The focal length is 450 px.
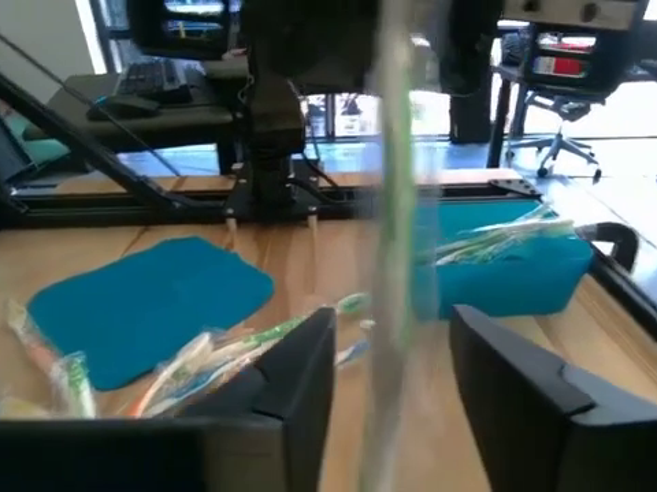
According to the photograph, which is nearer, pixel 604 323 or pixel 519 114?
pixel 604 323

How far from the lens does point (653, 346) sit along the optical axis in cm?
37.4

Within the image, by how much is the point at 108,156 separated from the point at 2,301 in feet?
0.682

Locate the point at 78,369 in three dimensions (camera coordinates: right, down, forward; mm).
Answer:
(-178, 89, 327)

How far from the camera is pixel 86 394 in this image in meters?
0.310

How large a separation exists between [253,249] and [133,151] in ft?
1.348

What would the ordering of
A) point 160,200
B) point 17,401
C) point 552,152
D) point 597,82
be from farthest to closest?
point 552,152 > point 160,200 > point 17,401 > point 597,82

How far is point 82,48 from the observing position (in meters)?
3.141

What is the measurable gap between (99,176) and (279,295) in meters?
0.452

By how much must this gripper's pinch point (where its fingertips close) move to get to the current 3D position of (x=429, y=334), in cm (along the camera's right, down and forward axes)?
(7.5, 6.2, 29.3)

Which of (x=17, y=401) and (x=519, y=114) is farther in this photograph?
(x=519, y=114)

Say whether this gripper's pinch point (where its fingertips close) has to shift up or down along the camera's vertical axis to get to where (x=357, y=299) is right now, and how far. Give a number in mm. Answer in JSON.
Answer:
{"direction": "down", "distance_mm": 35}

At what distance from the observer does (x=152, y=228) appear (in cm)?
59.8

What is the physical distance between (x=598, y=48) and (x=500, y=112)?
8.019ft

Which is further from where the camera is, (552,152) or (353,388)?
(552,152)

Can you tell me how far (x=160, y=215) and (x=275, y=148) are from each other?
181 mm

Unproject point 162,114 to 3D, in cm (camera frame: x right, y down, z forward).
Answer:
(-31.3, -25.0, 85.9)

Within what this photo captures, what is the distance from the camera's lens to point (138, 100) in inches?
34.42

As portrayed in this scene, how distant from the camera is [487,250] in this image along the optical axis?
409mm

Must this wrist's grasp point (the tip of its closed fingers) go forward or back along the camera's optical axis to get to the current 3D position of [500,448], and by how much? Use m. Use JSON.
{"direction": "back", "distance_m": 0.029}

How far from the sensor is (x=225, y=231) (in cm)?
58.5

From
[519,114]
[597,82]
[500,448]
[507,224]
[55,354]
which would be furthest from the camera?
[519,114]

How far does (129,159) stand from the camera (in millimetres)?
813

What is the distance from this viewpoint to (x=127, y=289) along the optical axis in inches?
18.69

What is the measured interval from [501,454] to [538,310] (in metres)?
0.377

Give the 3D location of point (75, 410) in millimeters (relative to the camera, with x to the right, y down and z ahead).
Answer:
(-165, 108, 300)

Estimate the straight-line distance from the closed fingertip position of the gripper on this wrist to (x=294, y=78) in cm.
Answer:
9.0
